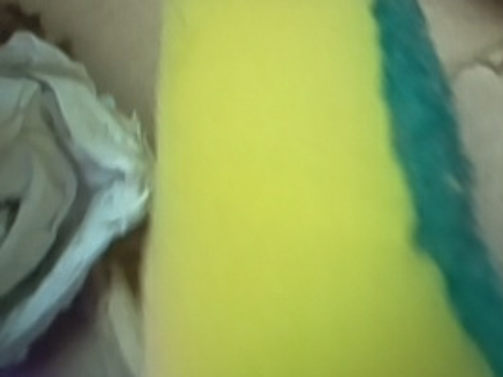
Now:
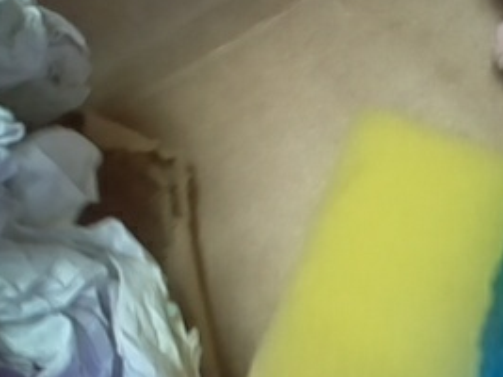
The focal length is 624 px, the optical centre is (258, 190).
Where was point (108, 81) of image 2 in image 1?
out of view
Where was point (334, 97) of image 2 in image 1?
out of view
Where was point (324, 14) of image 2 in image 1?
out of view
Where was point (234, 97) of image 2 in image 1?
out of view
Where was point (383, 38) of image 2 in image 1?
out of view
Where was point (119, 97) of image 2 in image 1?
out of view
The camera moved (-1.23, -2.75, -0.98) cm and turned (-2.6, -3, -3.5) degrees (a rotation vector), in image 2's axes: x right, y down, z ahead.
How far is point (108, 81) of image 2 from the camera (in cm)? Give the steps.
Match in image 1: out of view, so can't triangulate
Estimated depth ~ 11.9 cm
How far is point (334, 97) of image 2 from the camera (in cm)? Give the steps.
Match in image 1: out of view, so can't triangulate
Estimated depth ~ 11.0 cm
